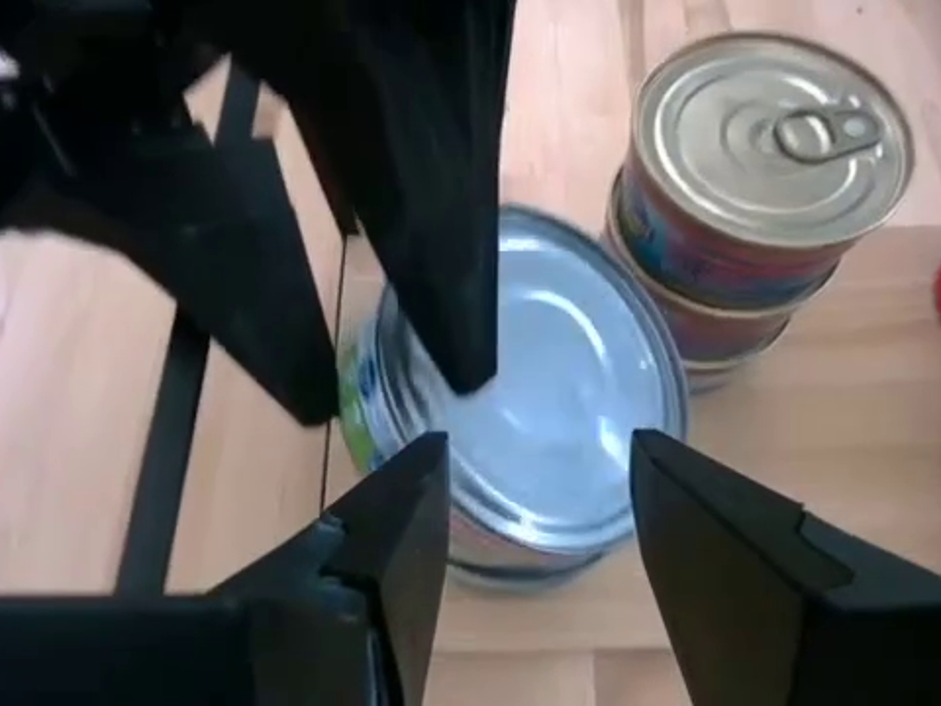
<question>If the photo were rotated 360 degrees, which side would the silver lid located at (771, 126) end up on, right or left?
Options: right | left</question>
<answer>right</answer>
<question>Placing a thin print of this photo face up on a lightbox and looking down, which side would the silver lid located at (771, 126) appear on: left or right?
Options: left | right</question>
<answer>right</answer>
